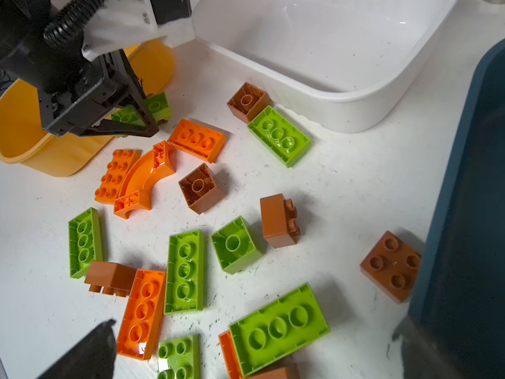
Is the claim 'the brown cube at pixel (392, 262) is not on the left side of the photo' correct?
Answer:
Yes
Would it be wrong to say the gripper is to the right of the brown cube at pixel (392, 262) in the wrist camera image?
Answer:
Yes
